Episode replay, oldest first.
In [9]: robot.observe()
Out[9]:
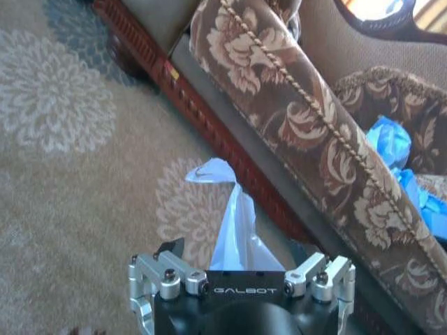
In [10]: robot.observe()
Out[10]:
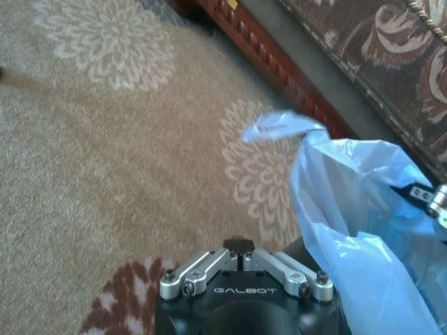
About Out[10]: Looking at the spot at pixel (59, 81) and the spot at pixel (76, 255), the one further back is the spot at pixel (59, 81).
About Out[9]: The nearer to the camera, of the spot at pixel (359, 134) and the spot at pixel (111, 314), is the spot at pixel (111, 314).
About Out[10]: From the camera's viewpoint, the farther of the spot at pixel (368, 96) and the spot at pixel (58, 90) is the spot at pixel (368, 96).
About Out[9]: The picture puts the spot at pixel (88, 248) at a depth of 49 cm.
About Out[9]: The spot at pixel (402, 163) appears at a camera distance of 111 cm.
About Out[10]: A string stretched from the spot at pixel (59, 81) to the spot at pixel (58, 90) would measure 2 cm.
